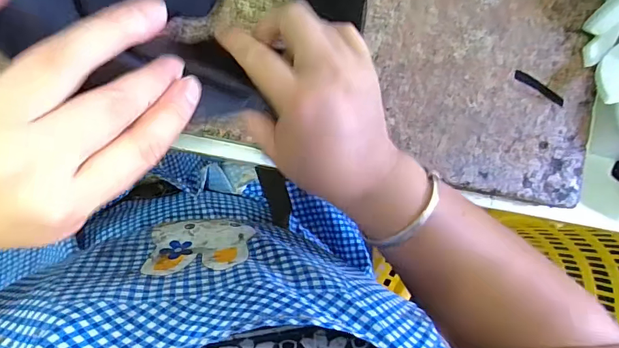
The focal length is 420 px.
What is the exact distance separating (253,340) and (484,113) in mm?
309

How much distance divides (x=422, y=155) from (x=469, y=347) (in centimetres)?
16.1

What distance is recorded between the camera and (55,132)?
149mm

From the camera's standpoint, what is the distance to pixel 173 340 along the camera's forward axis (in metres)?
0.169

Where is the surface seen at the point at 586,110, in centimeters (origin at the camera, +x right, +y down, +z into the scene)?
(26.1, -6.0, 42.9)

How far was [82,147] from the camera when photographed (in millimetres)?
156

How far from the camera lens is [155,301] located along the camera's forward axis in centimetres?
19.4

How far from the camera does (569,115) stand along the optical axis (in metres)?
0.421

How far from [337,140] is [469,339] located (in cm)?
16.8

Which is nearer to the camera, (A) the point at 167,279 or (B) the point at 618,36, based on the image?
(A) the point at 167,279

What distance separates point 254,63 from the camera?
239 millimetres

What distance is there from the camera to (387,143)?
0.874 ft

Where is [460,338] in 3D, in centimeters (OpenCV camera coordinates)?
(10.2, 11.3, 29.2)

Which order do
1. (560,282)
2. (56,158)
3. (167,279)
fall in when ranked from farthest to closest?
(560,282), (167,279), (56,158)

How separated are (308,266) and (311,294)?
0.025 m

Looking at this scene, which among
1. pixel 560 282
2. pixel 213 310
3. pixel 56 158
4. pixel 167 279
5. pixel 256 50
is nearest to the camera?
pixel 56 158

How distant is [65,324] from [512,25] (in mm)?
422

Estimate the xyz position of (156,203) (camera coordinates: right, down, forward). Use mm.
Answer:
(-145, 28, 384)

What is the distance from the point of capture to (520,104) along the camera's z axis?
40.8cm

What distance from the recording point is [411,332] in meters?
0.212

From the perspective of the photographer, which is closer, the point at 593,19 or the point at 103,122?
the point at 103,122

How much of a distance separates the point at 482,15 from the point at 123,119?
0.347 metres

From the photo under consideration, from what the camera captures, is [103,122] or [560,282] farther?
[560,282]
